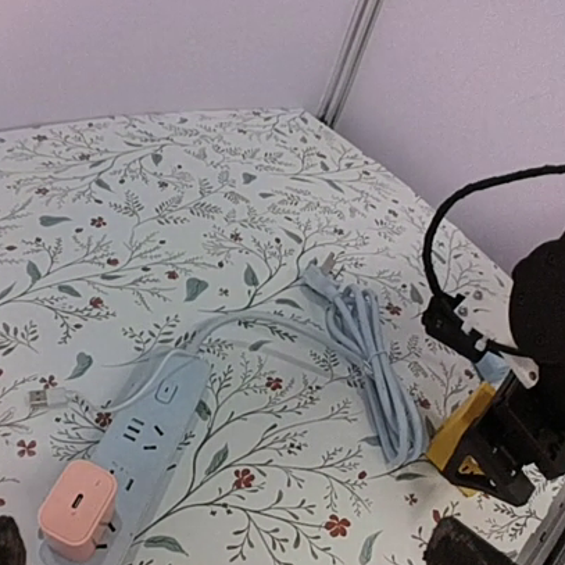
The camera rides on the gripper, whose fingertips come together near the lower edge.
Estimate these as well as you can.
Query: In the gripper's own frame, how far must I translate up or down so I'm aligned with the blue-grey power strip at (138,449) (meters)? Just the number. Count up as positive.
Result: -0.106
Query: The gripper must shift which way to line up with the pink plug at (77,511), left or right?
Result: left
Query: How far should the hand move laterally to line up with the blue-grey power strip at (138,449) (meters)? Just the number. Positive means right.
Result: -0.053
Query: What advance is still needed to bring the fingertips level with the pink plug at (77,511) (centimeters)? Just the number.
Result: 8.1
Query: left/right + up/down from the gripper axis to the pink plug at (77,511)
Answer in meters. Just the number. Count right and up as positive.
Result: (-0.070, -0.083)
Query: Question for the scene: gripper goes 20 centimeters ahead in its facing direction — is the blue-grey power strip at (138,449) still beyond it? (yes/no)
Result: No
